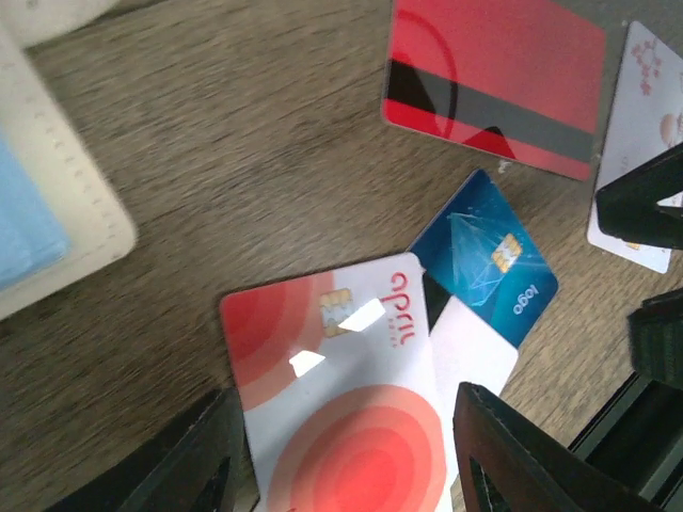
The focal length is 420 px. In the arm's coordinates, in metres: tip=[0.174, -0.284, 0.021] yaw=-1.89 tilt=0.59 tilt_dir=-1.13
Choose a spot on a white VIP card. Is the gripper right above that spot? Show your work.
White VIP card: at (331, 347)
Going straight down, the gripper lands at: (325, 393)
Offset right in the image ≈ 0.002 m
Offset up in the image ≈ 0.011 m
Image right, in the arm's axes = (cos(yaw), sin(yaw)) = (cos(-1.89), sin(-1.89)) = (-0.314, -0.949)
Image up, in the arm's axes = (-sin(yaw), cos(yaw)) = (0.949, -0.314)
Move = offset right × image right + offset up × image up = 0.002 × (-0.314, -0.949) + 0.011 × (0.949, -0.314) = (0.010, -0.005) m
Goal = tip + move = (0.174, -0.284) + (0.010, -0.005) = (0.184, -0.289) m
Distance to move = √(0.010² + (-0.005)²) = 0.011 m
Lined up (within 0.02 m)? 0.011 < 0.02, so yes
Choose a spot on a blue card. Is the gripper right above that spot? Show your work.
Blue card: at (475, 248)
Going straight down, the gripper lands at: (325, 393)
Offset right in the image ≈ 0.049 m
Offset up in the image ≈ 0.036 m
Image right, in the arm's axes = (cos(yaw), sin(yaw)) = (cos(-1.89), sin(-1.89)) = (-0.314, -0.949)
Image up, in the arm's axes = (-sin(yaw), cos(yaw)) = (0.949, -0.314)
Move = offset right × image right + offset up × image up = 0.049 × (-0.314, -0.949) + 0.036 × (0.949, -0.314) = (0.019, -0.058) m
Goal = tip + move = (0.174, -0.284) + (0.019, -0.058) = (0.193, -0.342) m
Distance to move = √(0.019² + (-0.058)²) = 0.061 m
Lined up (within 0.02 m)? 0.061 ≥ 0.02, so no
